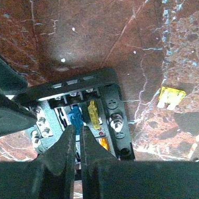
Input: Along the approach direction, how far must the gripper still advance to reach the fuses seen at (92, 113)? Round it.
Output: Around 1cm to go.
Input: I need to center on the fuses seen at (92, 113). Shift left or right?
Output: Right, as far as I can tell.
